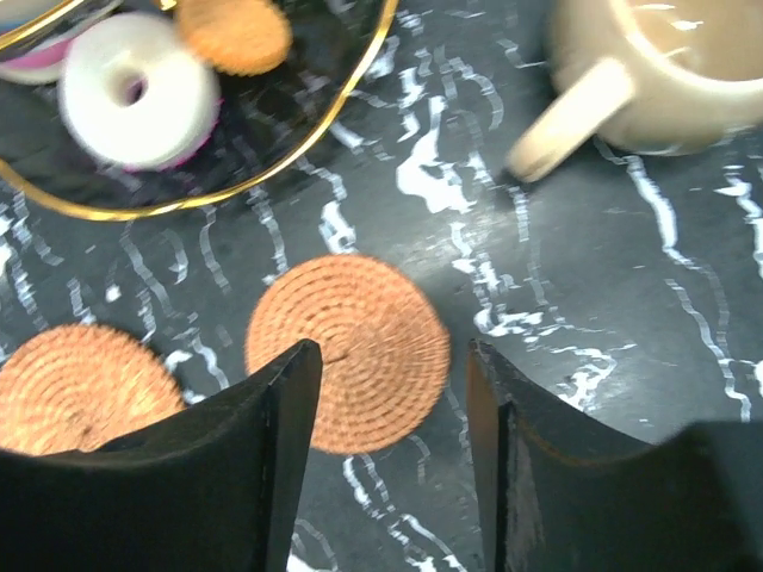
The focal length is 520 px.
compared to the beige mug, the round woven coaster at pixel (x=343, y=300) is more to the left in this shot.
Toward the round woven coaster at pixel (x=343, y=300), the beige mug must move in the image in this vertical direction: down.
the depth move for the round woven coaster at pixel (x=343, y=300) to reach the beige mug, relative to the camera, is closer
